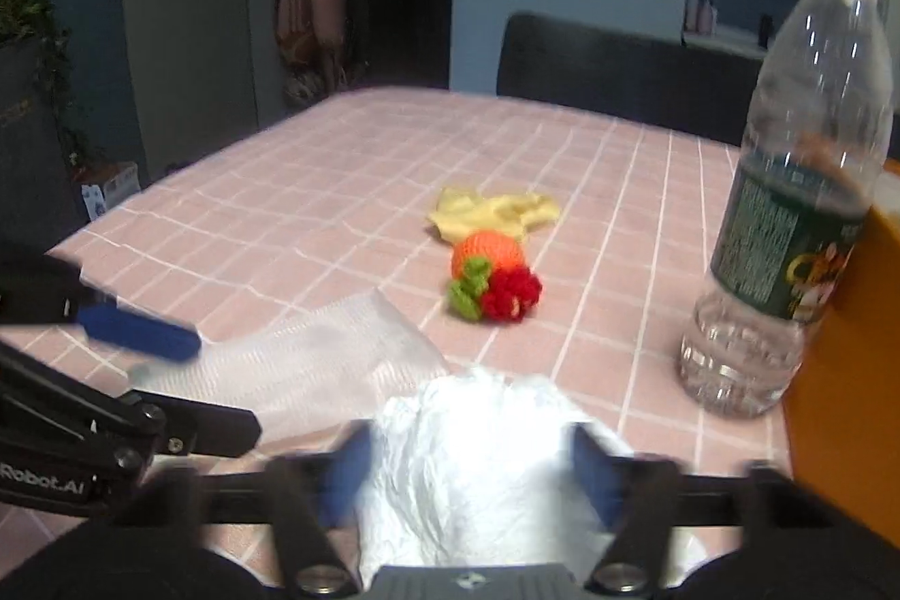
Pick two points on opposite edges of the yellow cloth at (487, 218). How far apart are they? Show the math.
Real span ≈ 9.5 cm
Edge pixels: (428, 214), (554, 223)
Apparent span = √((554 − 428)² + (223 − 214)²) = 126 px
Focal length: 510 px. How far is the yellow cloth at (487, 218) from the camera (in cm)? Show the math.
Depth = focal length × real span ÷ apparent span = 510 × 9.5 ÷ 126 = 38.5 cm
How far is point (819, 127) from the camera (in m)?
0.14
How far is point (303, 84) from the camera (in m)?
2.57
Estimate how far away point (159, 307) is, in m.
0.28
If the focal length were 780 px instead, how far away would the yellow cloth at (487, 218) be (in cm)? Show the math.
Depth = focal length × real span ÷ apparent span = 780 × 9.5 ÷ 126 = 58.8 cm
